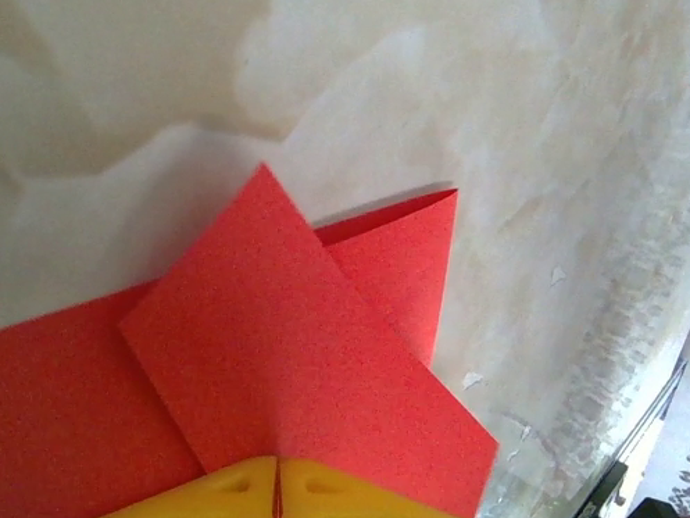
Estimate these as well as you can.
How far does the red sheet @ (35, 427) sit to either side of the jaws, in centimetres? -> Left 2.7 cm
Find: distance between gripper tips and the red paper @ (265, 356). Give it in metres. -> 0.028 m
